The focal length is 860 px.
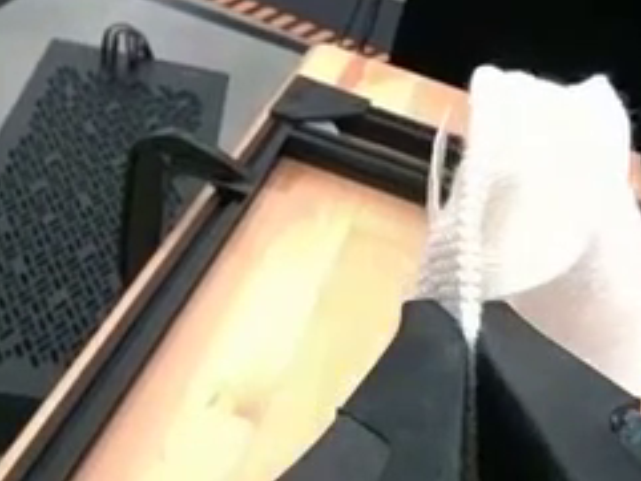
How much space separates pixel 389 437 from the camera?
0.071 metres

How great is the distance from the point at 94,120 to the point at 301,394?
0.695 m

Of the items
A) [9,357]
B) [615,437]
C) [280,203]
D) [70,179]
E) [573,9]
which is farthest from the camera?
[573,9]

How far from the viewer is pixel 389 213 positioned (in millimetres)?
585

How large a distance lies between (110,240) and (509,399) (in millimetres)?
863

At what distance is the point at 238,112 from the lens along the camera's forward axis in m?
2.161

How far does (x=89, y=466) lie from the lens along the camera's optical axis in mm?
397

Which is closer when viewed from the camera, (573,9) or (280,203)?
(280,203)

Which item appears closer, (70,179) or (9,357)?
(9,357)

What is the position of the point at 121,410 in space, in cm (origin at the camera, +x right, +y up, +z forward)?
(-9.4, -8.1, 42.3)

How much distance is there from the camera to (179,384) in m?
0.442

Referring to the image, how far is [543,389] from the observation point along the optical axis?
79 mm

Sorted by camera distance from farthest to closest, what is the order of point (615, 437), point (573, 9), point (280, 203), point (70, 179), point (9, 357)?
point (573, 9) > point (70, 179) > point (9, 357) > point (280, 203) > point (615, 437)

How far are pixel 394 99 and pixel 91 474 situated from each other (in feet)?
1.346

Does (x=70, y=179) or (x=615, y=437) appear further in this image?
(x=70, y=179)

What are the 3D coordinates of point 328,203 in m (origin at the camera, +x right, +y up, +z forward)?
(0.006, 0.025, 0.581)

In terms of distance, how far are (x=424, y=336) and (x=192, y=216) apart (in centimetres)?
43.4

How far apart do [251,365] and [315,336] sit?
0.145 feet

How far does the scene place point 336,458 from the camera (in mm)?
68

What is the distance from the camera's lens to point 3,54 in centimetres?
213.7

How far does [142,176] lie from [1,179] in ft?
1.450

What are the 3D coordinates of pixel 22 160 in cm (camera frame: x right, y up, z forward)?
(-32.6, 8.9, 97.2)

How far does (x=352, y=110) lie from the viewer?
0.644 metres
